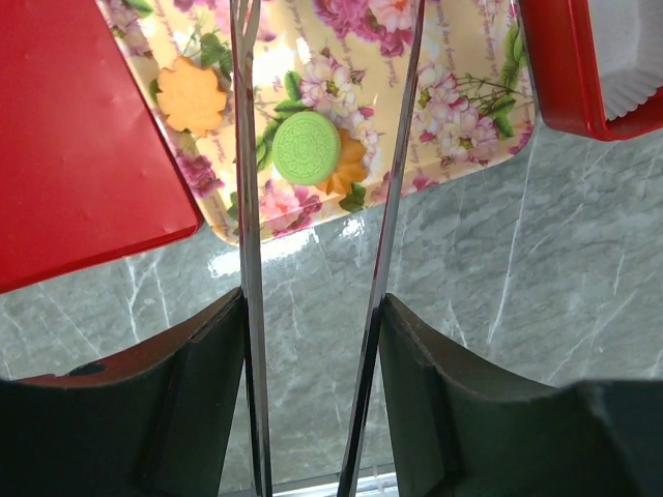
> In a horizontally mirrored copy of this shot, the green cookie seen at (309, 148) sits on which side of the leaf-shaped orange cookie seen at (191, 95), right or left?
Left.
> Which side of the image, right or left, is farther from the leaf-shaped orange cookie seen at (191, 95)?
Right.
